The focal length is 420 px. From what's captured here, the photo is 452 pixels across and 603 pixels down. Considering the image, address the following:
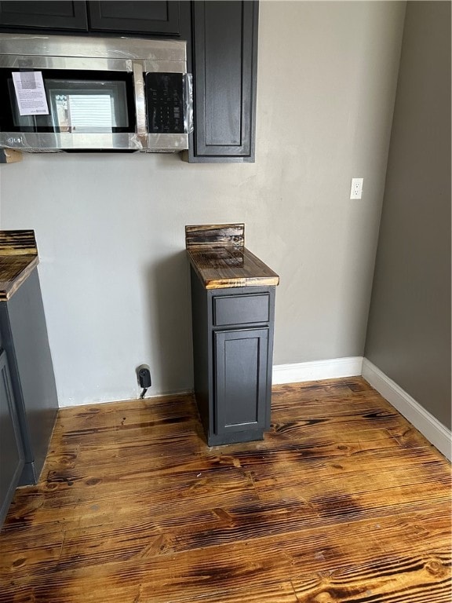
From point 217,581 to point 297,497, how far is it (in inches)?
19.6

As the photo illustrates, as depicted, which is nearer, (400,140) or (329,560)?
(329,560)

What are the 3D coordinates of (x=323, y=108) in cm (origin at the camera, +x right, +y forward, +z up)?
(52, 221, 102)

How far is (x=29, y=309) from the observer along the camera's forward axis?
76.5 inches

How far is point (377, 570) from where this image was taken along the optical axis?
58.6 inches

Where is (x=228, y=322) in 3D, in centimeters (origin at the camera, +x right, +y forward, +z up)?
(1, 188, -9)

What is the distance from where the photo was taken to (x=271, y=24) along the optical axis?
2027 millimetres

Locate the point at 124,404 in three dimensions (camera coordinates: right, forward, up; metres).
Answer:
(-0.60, 2.46, -0.61)

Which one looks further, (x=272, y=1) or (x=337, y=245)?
(x=337, y=245)

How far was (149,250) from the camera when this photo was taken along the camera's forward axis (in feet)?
7.43

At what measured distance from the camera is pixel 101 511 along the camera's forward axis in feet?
5.66

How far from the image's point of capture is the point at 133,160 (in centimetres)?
209

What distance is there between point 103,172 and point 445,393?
1992mm

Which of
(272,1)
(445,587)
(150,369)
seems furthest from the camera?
(150,369)

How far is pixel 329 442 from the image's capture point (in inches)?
84.6

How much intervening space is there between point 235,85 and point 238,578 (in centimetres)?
196

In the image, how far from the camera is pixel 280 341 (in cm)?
261

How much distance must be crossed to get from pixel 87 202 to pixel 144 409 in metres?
1.18

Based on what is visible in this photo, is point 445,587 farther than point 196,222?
No

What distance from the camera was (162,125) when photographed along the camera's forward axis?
1754 millimetres

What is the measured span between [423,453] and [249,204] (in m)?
1.55

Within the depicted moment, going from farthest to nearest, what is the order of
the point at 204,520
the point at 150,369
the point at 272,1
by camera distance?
the point at 150,369, the point at 272,1, the point at 204,520

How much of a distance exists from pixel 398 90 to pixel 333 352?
5.10ft
